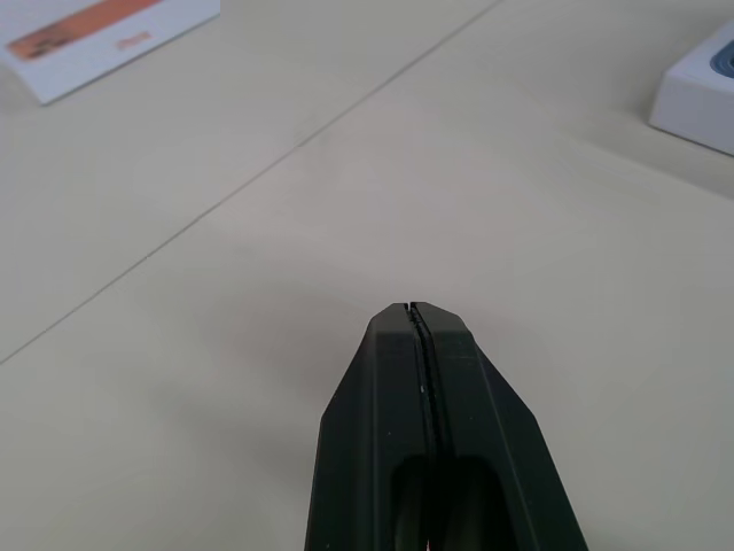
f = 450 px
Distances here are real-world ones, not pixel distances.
(1) If I drew a straight line from point (x=150, y=36) to point (x=284, y=153), how long would it be? Tell me briefly.
Solution: approx 22.5 centimetres
(2) What's the camera depth reading for point (x=284, y=153)? Tell me briefly.
Solution: Depth: 25.2 centimetres.
(3) From point (x=229, y=187), how far is point (x=352, y=126)? Tell me briefly.
Solution: approx 7.6 centimetres
(4) closest to cam between point (x=352, y=126) and point (x=693, y=156)? Tell me briefly.
Solution: Point (x=693, y=156), it seems.
(5) Find the difference in distance from the camera, point (x=150, y=36) versus point (x=401, y=359). Tell me briefly.
Solution: Estimated 30.3 centimetres.
